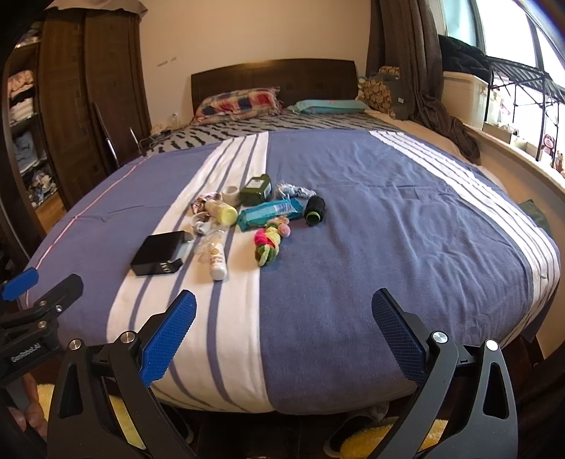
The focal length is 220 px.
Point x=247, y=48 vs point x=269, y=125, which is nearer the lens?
point x=269, y=125

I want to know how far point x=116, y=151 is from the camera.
122 centimetres

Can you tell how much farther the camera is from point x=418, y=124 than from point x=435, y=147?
37 centimetres

